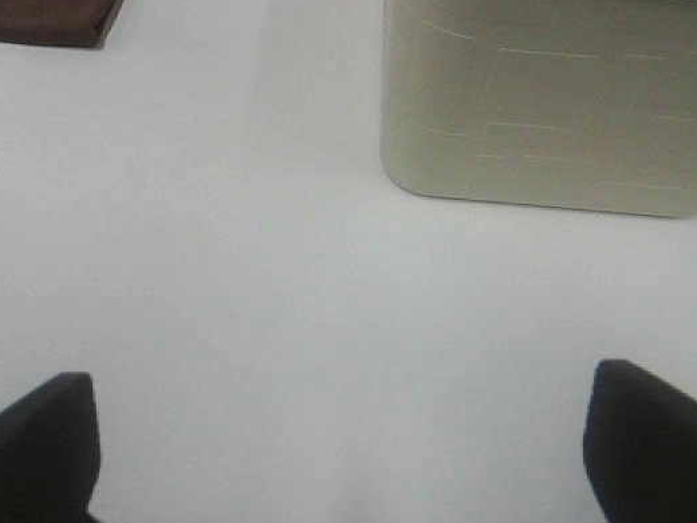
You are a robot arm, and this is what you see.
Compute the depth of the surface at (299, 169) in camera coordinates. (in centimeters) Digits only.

43

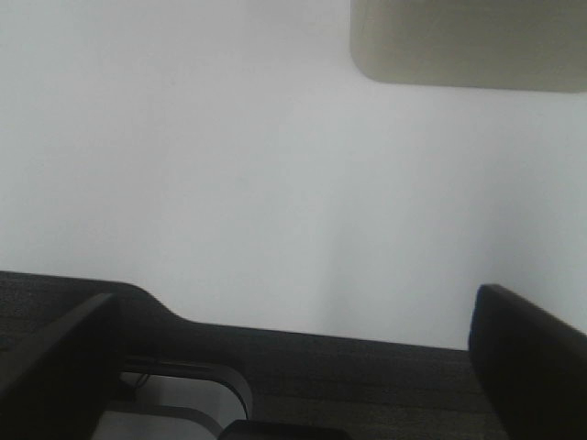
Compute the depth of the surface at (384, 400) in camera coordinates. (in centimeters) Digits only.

107

